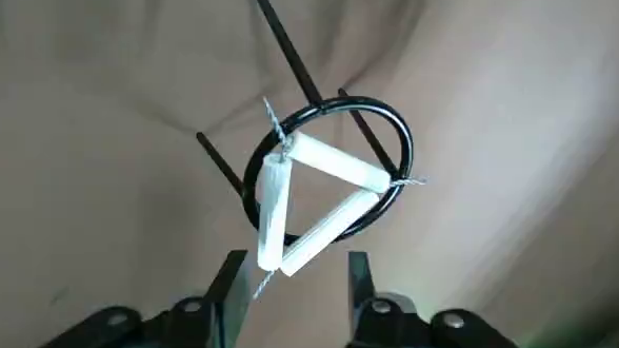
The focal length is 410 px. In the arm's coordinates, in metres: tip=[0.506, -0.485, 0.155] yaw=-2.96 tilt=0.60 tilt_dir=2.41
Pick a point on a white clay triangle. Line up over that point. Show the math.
White clay triangle: pixel (336, 233)
Going straight down, the gripper lands at: (285, 239)
Error right in the image ~ 0.025 m
Error up in the image ~ -0.010 m
Image right, in the arm's axes = (cos(yaw), sin(yaw)) = (cos(-2.96), sin(-2.96)) = (-0.984, -0.181)
Image up, in the arm's axes = (-sin(yaw), cos(yaw)) = (0.181, -0.984)
Move = error right * image right + error up * image up = 0.025 * (-0.984, -0.181) + (-0.010) * (0.181, -0.984) = (-0.026, 0.005) m
New position = tip + move = (0.506, -0.485) + (-0.026, 0.005) = (0.480, -0.480) m
Distance to move = sqrt((-0.026)**2 + 0.005**2) = 0.026 m
Already lined up (within 0.02 m)? 0.026 >= 0.02, so no
